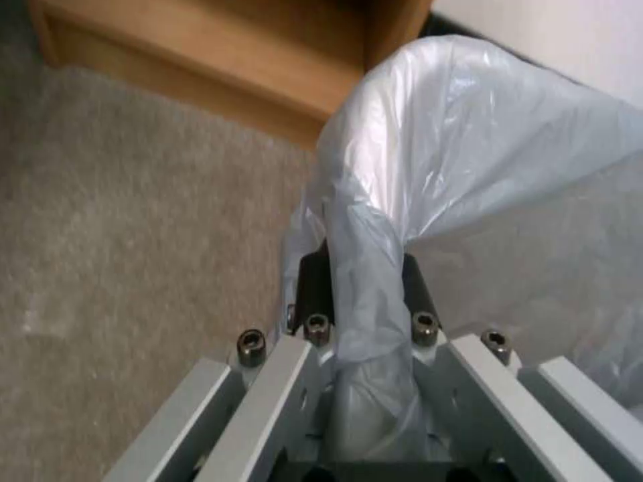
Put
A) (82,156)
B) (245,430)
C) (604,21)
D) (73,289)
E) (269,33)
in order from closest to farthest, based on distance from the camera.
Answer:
1. (245,430)
2. (73,289)
3. (82,156)
4. (269,33)
5. (604,21)

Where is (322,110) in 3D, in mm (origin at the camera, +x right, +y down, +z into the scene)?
(1, -119, 399)

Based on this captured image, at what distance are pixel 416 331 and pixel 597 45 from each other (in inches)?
32.88

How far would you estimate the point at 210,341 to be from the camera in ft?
1.048

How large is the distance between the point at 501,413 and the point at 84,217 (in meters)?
0.387

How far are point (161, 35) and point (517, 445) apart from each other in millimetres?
419

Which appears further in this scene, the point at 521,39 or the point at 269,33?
the point at 521,39

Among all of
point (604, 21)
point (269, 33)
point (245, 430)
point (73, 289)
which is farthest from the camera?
point (604, 21)

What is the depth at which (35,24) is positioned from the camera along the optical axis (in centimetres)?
34.8

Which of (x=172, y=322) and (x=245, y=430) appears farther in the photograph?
(x=172, y=322)

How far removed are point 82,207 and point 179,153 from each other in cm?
11.0

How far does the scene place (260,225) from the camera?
387 mm

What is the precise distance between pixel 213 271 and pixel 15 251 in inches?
7.03

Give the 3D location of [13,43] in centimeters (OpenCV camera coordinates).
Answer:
(-35.4, -17.0, 37.1)

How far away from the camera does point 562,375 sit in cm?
7.7

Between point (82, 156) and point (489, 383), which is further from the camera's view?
point (82, 156)

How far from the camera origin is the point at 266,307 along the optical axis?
1.153 feet

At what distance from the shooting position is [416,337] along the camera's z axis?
97 mm

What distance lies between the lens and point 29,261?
0.301 m

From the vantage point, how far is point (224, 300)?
339 millimetres

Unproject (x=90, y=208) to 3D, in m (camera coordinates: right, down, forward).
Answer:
(-0.241, -0.024, 0.336)

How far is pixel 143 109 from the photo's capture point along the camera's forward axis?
395mm

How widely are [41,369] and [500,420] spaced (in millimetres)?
345
